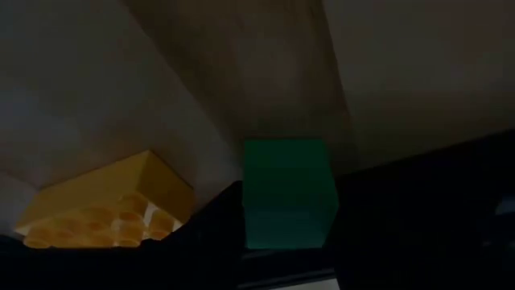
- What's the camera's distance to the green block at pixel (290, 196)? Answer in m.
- I'd estimate 0.083 metres.
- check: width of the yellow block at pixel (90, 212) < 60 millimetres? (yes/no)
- Yes
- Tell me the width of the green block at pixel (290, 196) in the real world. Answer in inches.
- It measures about 1.2 inches.
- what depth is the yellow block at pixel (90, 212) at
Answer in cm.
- Approximately 9.8 centimetres.
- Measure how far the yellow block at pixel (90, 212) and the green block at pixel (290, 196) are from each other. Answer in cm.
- It's about 7.6 centimetres.
